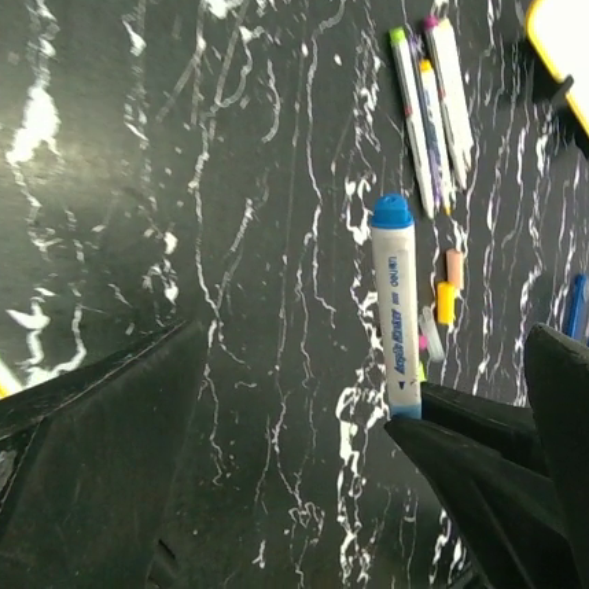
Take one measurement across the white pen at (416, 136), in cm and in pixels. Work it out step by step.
Actual size ≈ 12.9 cm
Endpoints: (397, 28), (431, 217)
Size in the image = √((431 − 397)² + (217 − 28)²) = 192 px
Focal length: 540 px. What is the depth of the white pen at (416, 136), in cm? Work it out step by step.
Depth = focal length × actual size / size in the image = 540 × 12.9 / 192 = 36.3 cm
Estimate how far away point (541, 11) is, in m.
0.439
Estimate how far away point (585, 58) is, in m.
0.506
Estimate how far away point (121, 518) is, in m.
0.099
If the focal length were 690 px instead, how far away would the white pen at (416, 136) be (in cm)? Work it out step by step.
Depth = focal length × actual size / size in the image = 690 × 12.9 / 192 = 46.4 cm
